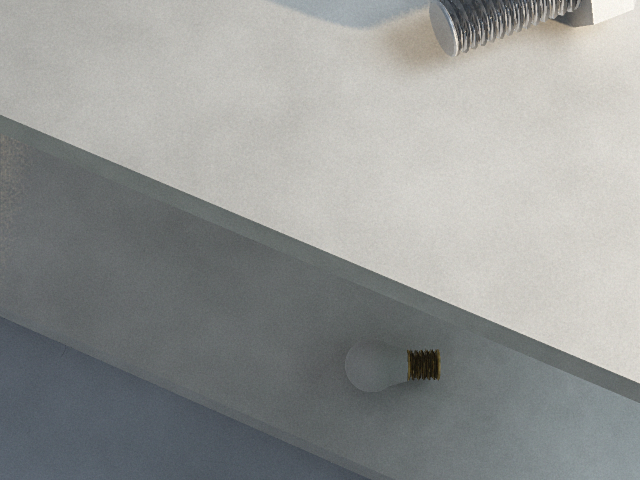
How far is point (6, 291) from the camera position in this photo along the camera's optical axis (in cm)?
73.4

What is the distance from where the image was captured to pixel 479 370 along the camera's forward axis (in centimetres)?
72.4

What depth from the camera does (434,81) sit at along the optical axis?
0.543 m

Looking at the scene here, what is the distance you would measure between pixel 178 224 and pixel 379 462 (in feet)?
0.464

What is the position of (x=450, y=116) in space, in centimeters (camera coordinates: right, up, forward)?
(4.2, 4.0, 53.8)

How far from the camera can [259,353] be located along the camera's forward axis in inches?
28.53

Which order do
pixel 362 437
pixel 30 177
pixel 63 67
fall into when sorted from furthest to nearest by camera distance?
pixel 30 177
pixel 362 437
pixel 63 67

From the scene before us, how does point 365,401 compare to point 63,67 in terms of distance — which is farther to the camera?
point 365,401

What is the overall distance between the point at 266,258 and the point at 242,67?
20.9cm

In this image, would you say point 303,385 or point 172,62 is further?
point 303,385

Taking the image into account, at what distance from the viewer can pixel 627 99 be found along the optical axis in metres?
0.542

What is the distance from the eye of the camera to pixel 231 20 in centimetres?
55.1

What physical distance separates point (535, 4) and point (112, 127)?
0.463 ft

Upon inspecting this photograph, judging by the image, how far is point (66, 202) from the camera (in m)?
0.752

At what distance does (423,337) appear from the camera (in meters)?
0.729

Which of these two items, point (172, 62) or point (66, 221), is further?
point (66, 221)

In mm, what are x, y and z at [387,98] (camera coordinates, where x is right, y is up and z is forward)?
(22, 46, 540)

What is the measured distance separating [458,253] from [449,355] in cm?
21.3

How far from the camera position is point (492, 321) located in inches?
20.08

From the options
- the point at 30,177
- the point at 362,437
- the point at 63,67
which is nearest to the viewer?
the point at 63,67

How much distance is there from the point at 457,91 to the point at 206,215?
9.1 centimetres

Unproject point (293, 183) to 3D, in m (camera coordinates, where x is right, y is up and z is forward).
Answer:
(-0.008, 0.018, 0.527)

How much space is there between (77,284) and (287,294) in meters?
0.093
